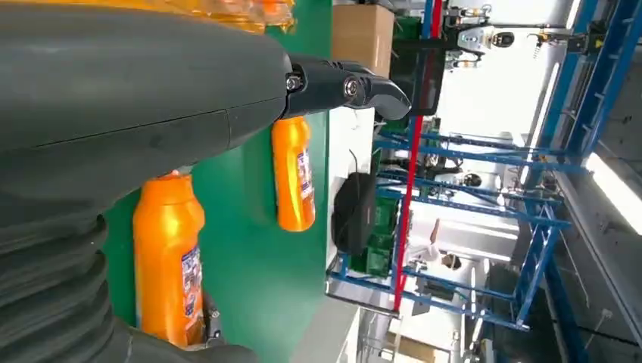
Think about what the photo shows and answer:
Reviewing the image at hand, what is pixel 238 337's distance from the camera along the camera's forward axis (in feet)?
2.032

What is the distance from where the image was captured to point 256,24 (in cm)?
48.4

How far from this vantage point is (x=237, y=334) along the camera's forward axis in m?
0.613
